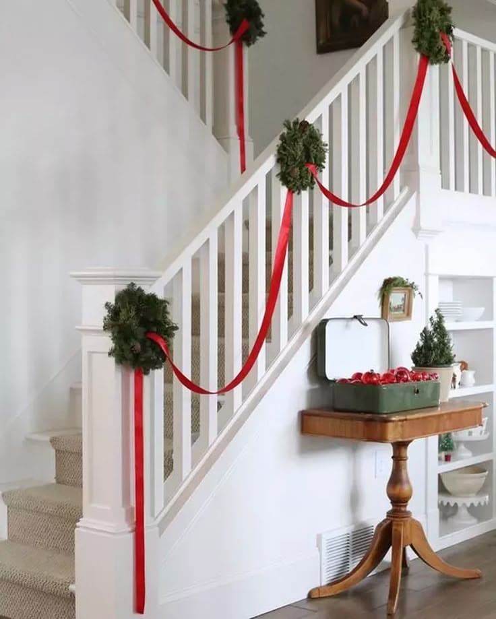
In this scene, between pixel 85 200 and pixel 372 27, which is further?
pixel 372 27

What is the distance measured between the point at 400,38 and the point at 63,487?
2.57m

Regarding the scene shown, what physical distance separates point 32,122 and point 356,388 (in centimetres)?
195

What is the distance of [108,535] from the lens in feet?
11.2

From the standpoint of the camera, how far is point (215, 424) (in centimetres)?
384

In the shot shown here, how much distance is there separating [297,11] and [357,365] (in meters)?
3.53

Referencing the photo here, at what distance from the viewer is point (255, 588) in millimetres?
3939

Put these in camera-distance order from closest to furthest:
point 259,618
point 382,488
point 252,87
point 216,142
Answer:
point 259,618, point 382,488, point 216,142, point 252,87

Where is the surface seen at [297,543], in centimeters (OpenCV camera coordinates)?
(20, 95, 416)

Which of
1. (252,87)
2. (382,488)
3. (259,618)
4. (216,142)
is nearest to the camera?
(259,618)

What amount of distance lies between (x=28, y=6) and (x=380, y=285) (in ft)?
6.77

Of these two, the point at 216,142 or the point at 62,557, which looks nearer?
the point at 62,557

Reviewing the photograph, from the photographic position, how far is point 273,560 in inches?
159

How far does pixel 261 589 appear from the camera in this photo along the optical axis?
3.97m

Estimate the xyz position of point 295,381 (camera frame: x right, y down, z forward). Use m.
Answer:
(0.19, 0.29, 4.17)

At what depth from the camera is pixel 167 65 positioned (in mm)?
5613

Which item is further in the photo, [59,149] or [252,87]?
[252,87]

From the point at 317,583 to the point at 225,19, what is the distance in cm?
313

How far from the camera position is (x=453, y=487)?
209 inches

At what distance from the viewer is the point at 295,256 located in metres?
4.26

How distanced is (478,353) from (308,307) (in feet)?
5.44

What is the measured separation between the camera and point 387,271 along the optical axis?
185 inches

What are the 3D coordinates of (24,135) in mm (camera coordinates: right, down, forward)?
(-1014, -792, 4672)
